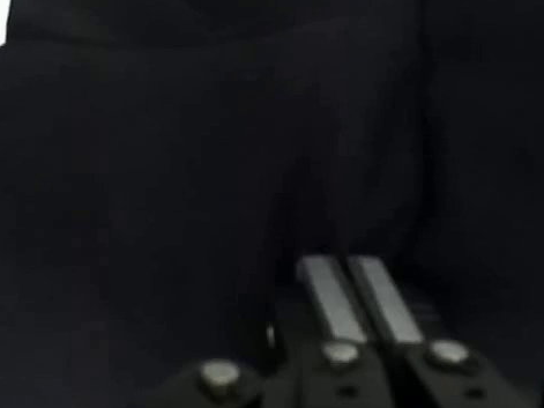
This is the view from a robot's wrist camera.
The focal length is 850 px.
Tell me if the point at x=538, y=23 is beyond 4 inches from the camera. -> yes
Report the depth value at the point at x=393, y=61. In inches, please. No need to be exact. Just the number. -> 8
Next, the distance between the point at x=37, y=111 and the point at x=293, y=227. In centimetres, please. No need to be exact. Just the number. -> 7
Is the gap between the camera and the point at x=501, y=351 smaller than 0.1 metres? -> no
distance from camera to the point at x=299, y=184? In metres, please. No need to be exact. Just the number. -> 0.18
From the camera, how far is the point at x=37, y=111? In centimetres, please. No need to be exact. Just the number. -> 20
